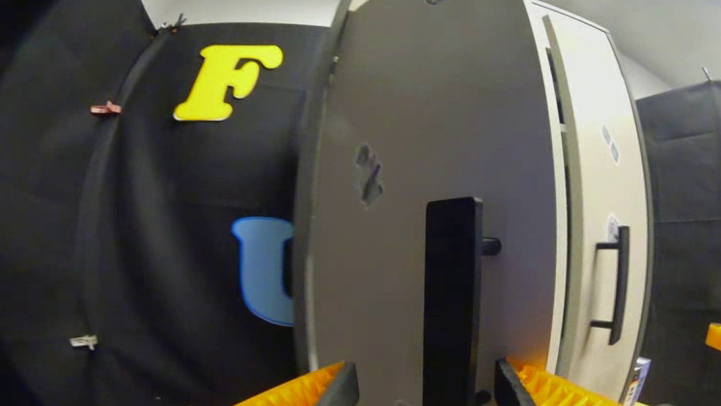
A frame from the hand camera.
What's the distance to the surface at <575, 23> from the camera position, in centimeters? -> Approximately 39.1 cm
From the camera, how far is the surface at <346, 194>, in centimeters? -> Approximately 29.5 cm
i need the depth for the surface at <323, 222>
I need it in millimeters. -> Approximately 330 mm
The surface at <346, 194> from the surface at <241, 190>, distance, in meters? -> Approximately 0.626 m
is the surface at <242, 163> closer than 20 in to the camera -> No
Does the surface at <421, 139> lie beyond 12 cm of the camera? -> Yes
